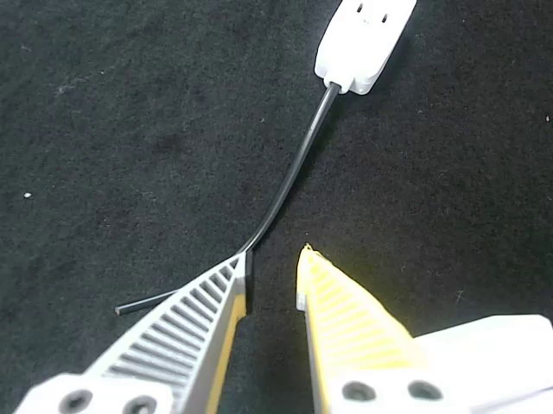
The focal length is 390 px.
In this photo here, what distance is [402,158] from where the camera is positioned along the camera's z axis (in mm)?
173

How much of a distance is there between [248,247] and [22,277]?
8.8 cm

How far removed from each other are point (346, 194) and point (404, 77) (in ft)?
0.217

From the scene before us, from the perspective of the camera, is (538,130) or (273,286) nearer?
(273,286)

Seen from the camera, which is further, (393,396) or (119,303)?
(119,303)

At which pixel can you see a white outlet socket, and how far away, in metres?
(364, 34), 0.172 metres

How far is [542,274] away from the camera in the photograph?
0.526 feet

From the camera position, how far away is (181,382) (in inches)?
3.15

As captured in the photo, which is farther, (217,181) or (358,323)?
(217,181)

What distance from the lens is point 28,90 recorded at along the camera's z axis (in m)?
0.176

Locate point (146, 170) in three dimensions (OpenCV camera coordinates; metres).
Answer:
(-0.051, -0.013, 0.167)

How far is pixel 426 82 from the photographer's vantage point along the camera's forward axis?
18.5 centimetres

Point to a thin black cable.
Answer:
(297, 168)

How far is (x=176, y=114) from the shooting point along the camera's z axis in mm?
175

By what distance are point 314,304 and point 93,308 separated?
0.090m

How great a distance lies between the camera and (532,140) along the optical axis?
0.178 metres

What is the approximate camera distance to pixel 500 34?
7.69 inches

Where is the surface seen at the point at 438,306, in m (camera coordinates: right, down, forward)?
(0.067, 0.041, 0.155)

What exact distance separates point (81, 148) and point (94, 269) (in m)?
0.053
